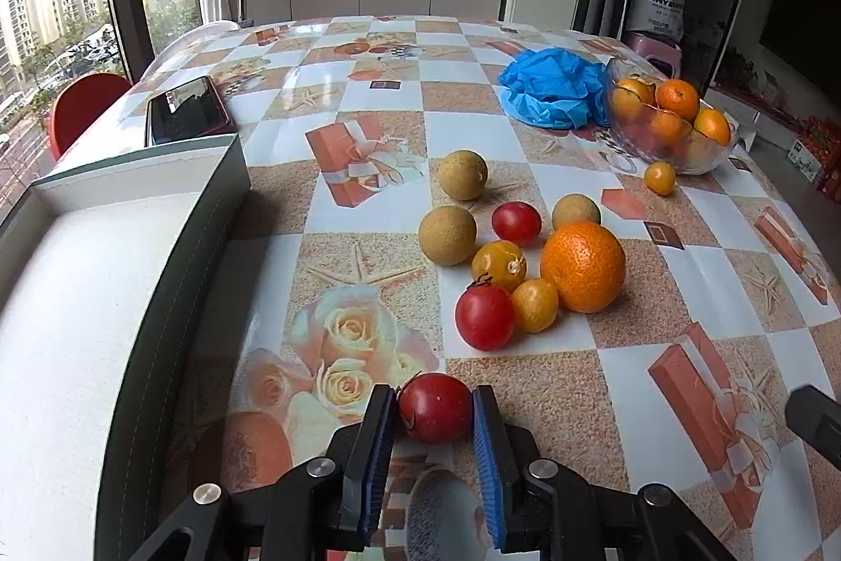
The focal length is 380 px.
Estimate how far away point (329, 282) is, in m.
0.158
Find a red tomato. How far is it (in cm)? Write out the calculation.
Location: (516, 222)
Edges: (493, 214), (540, 229)
Size in pixels = √((540 − 493)² + (229 − 214)²) = 49 px
Real size ≈ 2.3 cm
Distance = focal length × real size ÷ size in pixels = 380 × 2.3 ÷ 49 = 17.8 cm
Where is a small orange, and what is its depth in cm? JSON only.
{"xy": [584, 260], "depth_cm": 13.7}
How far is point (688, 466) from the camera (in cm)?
11.6
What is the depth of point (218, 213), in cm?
15.8
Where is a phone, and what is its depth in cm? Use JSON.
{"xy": [185, 111], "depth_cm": 24.6}
